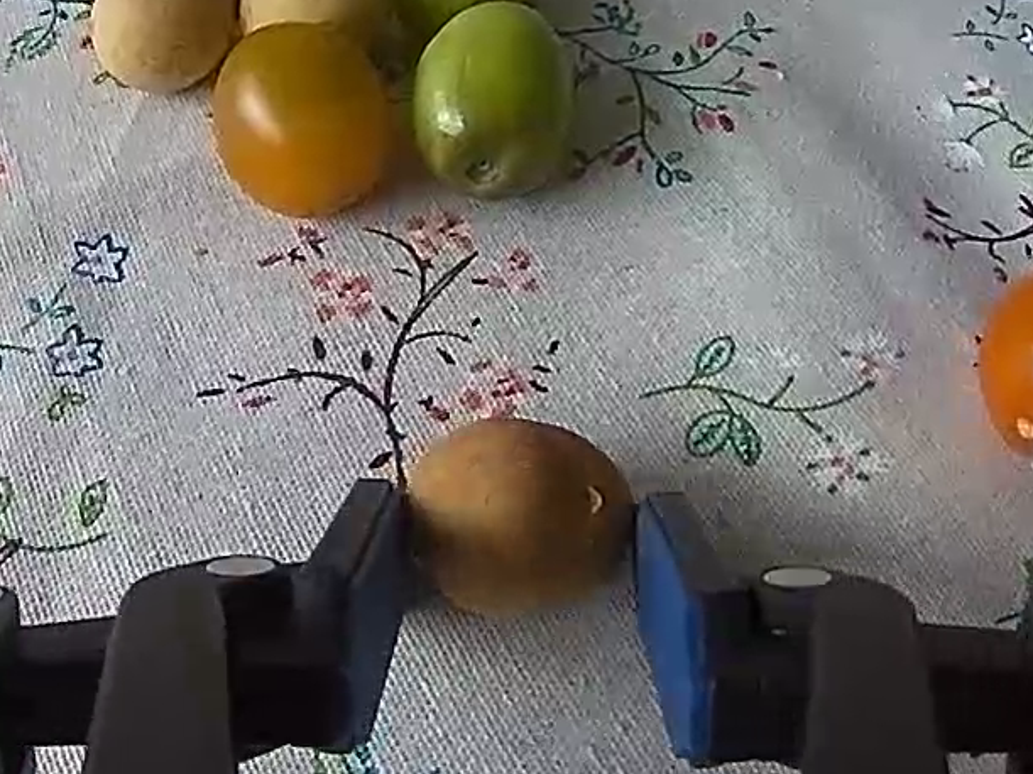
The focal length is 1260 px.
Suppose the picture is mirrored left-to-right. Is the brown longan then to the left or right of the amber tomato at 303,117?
left
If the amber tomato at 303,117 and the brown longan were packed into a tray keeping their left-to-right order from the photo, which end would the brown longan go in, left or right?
right
